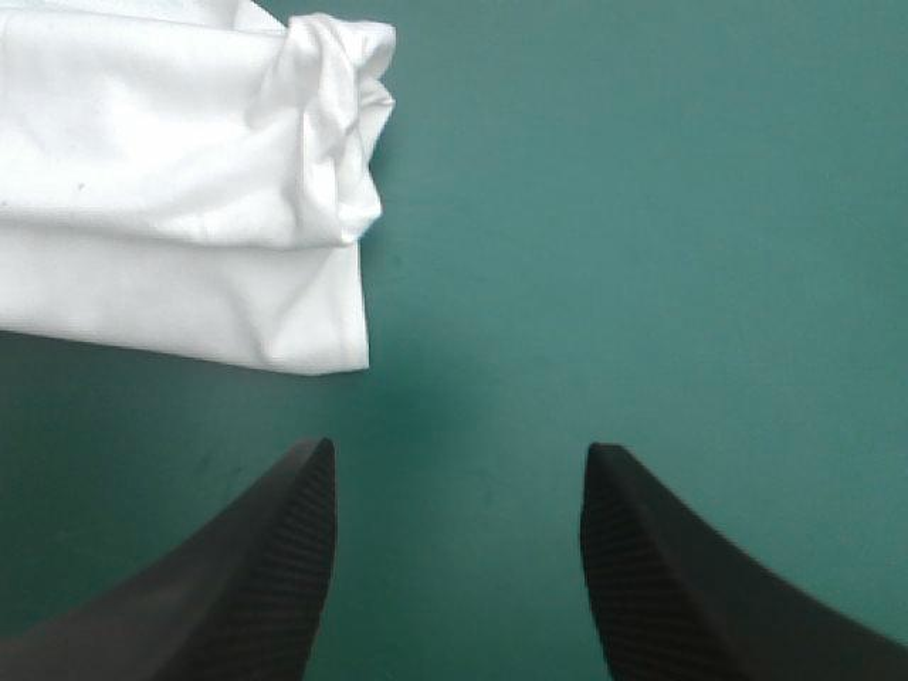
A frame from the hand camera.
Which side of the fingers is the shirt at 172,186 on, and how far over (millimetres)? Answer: left 98 millimetres
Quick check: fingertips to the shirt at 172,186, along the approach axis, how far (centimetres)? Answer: 13.7 centimetres
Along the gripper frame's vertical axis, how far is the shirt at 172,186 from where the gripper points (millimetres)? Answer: up 27 millimetres
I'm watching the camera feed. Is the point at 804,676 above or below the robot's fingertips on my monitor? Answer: below
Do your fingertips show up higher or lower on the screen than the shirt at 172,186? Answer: lower
